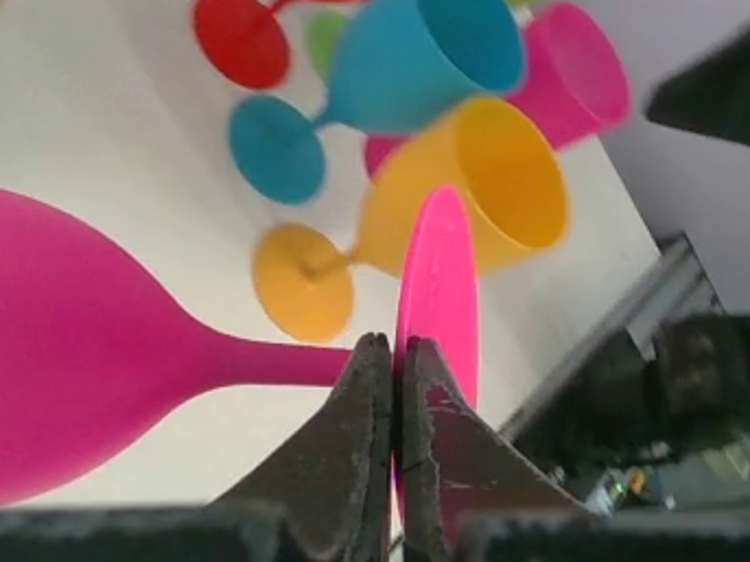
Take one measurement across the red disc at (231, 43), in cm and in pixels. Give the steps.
Physical size ≈ 5.1 cm
Endpoints: (209, 60), (272, 13)
Size in the image = √((272 − 209)² + (60 − 13)²) = 79 px
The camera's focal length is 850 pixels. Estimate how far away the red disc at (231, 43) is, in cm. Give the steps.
Depth = focal length × physical size ÷ size in the image = 850 × 5.1 ÷ 79 = 54.9 cm
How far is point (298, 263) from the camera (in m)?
0.510
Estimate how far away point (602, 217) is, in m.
0.805
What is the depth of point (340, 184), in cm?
56.6
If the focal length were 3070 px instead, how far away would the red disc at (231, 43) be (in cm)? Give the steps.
Depth = focal length × physical size ÷ size in the image = 3070 × 5.1 ÷ 79 = 198.2 cm
